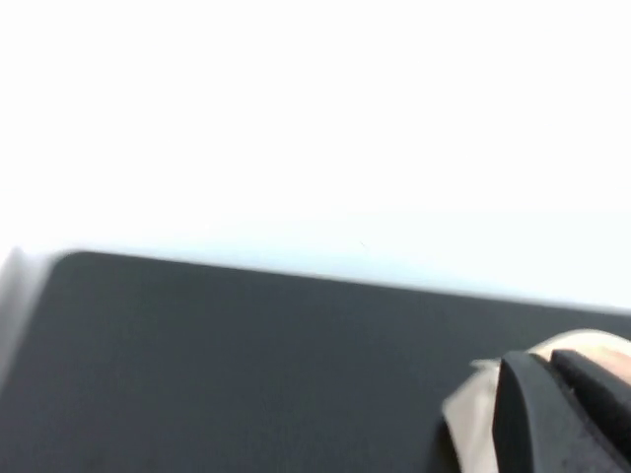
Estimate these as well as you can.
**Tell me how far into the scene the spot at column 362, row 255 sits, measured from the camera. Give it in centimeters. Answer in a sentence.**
Measured from the camera, the spot at column 362, row 255 is 67 cm away.

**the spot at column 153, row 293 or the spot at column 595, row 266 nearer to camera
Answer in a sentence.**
Depth-wise, of the spot at column 153, row 293 and the spot at column 595, row 266, the nearer is the spot at column 153, row 293.

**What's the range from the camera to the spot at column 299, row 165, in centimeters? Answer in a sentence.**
The spot at column 299, row 165 has a depth from the camera of 60 cm.

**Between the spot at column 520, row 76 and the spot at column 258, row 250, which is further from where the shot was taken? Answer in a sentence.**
Depth comparison of the spot at column 258, row 250 and the spot at column 520, row 76: the farther is the spot at column 258, row 250.

